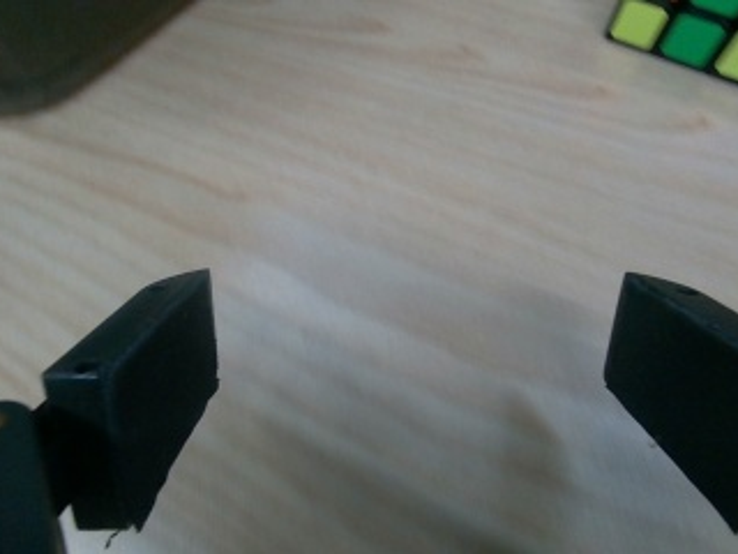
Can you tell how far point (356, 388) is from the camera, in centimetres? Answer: 11.8 centimetres.
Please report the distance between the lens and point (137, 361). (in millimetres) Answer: 67 millimetres.
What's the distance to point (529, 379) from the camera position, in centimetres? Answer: 12.0 centimetres.
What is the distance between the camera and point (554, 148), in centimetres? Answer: 15.9 centimetres.
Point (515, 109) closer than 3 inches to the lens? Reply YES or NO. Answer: NO.
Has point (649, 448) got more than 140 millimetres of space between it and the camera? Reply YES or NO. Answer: NO.
